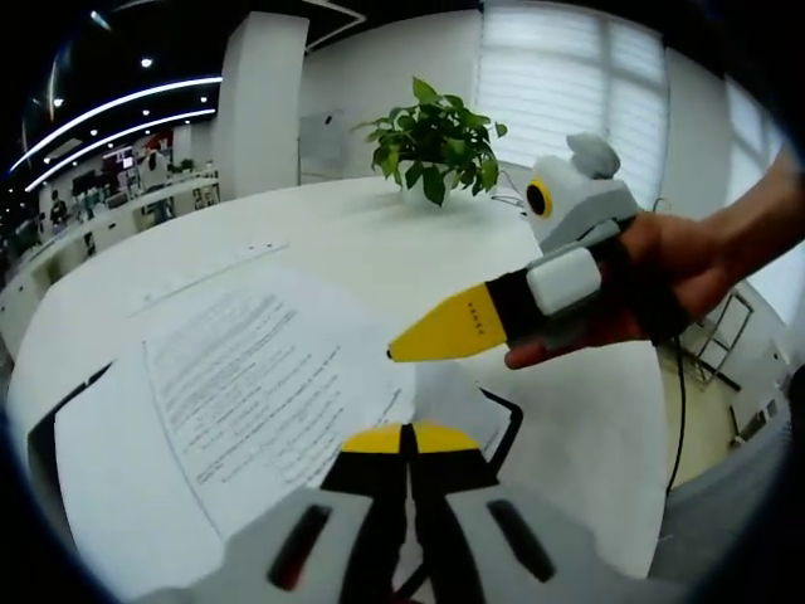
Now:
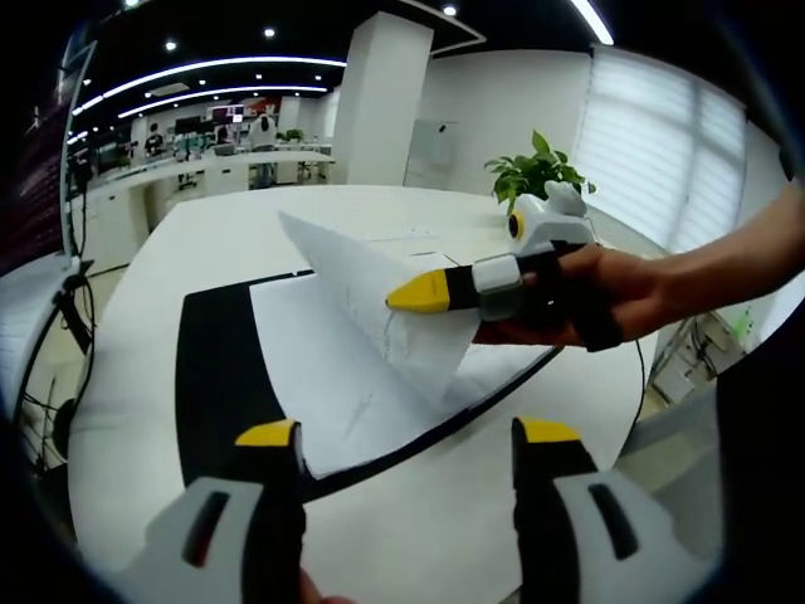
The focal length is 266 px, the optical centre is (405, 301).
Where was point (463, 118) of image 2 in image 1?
[349, 105]
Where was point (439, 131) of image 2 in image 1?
[326, 123]
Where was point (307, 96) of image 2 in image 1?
[197, 121]
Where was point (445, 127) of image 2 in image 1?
[332, 118]
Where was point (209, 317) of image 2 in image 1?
out of view
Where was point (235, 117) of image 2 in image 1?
[125, 162]
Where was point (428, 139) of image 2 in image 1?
[315, 134]
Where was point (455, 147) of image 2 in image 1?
[345, 136]
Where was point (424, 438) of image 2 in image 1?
out of view
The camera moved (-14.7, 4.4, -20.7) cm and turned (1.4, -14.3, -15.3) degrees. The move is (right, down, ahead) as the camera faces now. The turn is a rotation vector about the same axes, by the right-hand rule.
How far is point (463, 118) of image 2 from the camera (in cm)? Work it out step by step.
Match in image 1: (349, 105)
Lens distortion: too large to triangulate
Estimated depth ≈ 266.1 cm
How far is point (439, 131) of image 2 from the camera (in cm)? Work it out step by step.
Match in image 1: (326, 123)
Lens distortion: too large to triangulate
Estimated depth ≈ 289.4 cm
